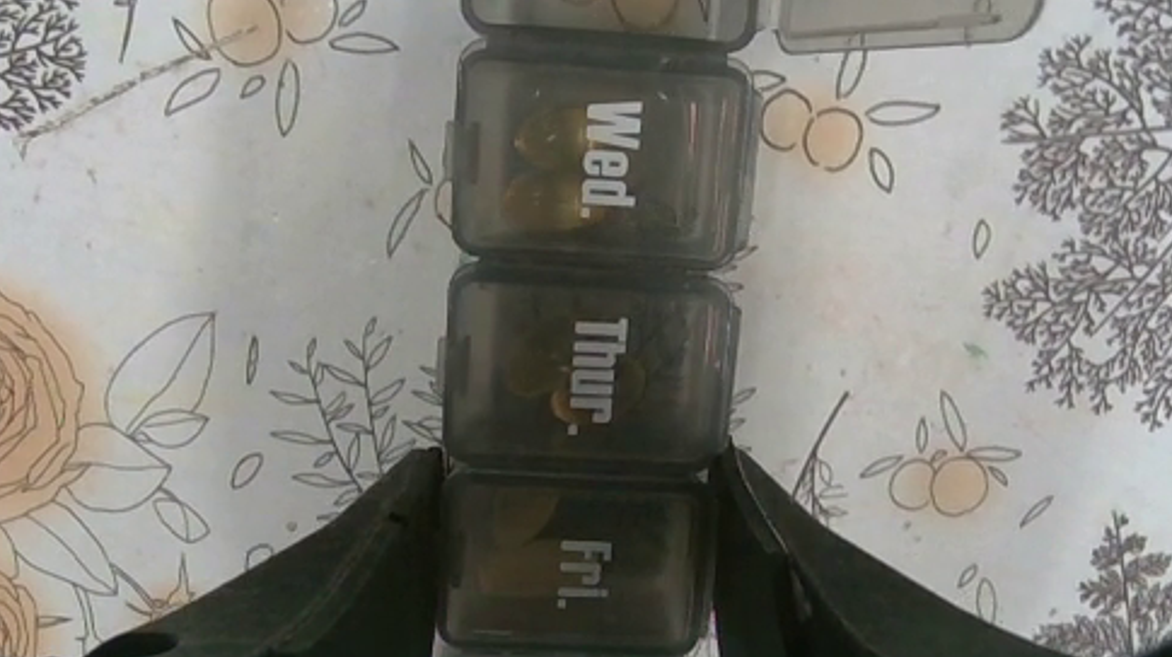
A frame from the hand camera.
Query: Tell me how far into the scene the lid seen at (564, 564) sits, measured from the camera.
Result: 134 mm
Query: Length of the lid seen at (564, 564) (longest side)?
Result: 37 mm
